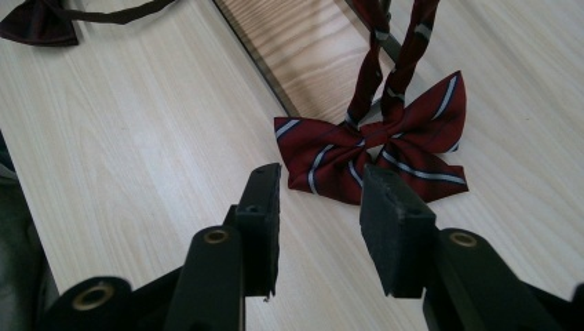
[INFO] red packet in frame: no
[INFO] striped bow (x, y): (375, 156)
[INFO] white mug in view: no
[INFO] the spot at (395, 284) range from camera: 8 cm
